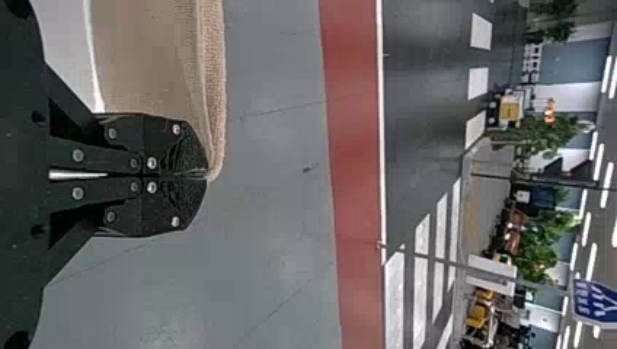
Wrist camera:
<question>depth check: the point at (475,95) beyond the point at (418,294)? (yes/no)</question>
<answer>Yes.</answer>
<question>The point at (472,192) is less than 4 meters from camera, true? (yes/no)</question>
<answer>No.</answer>
<question>Ranking the point at (437,182) and the point at (601,172) by distance from the camera, which comes out farther? Answer in a sentence.</question>
<answer>Comparing the point at (601,172) and the point at (437,182), the more distant object is the point at (601,172).</answer>
<question>Who's closer to the camera, the point at (296,189) or the point at (259,143)? Answer in a sentence.</question>
<answer>From the camera's viewpoint, the closer of the point at (296,189) and the point at (259,143) is the point at (259,143).</answer>
<question>What's the straight distance from the point at (472,192) over to the point at (418,294)? [meters] Round it. Answer in a sentence.</question>
<answer>The distance of the point at (472,192) from the point at (418,294) is about 3.3 meters.</answer>
<question>Work out how far the point at (475,95) is from the point at (601,172). [meters] Round it. Answer in a sentence.</question>
<answer>The vector from the point at (475,95) to the point at (601,172) has a length of 6.3 meters.</answer>
